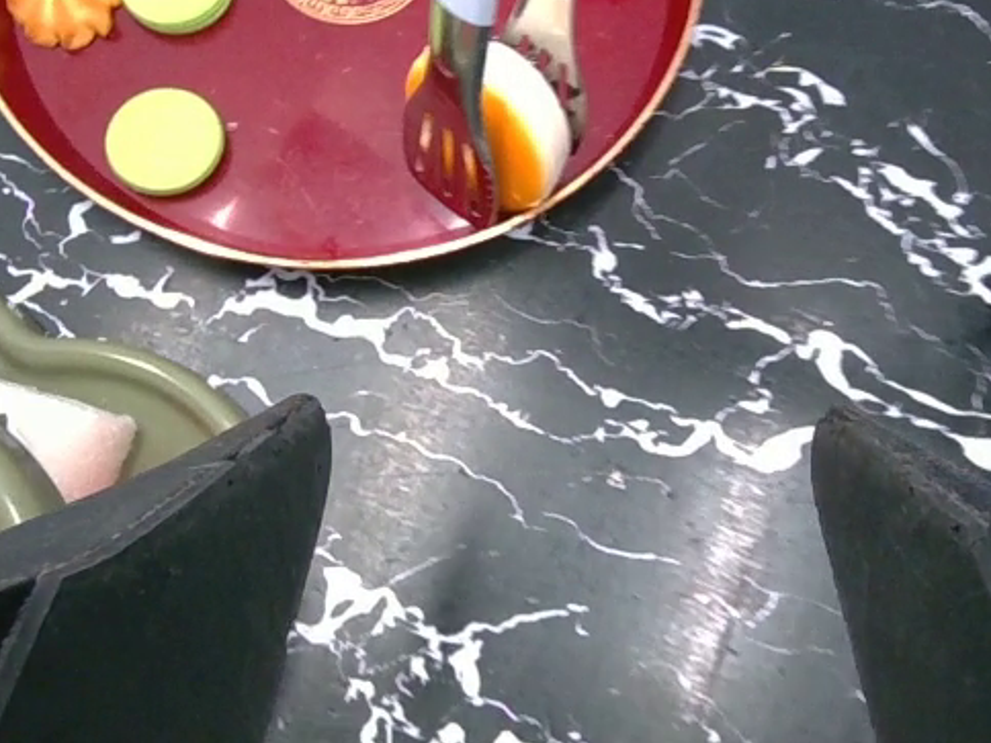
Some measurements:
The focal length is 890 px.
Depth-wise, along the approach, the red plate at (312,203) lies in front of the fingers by 17.7 centimeters.
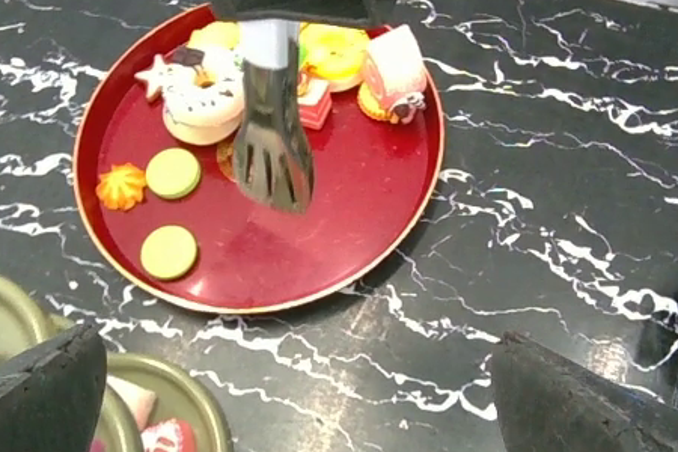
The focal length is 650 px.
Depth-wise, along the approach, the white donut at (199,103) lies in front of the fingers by 32.9 centimeters.
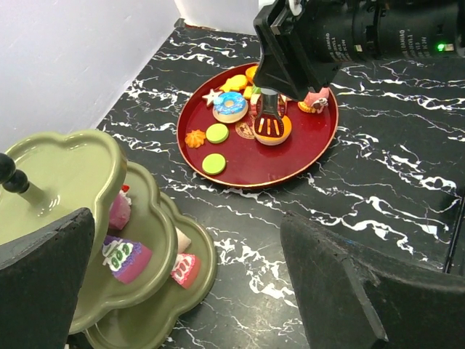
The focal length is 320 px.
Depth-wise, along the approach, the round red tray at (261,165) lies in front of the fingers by 29.4 centimeters.
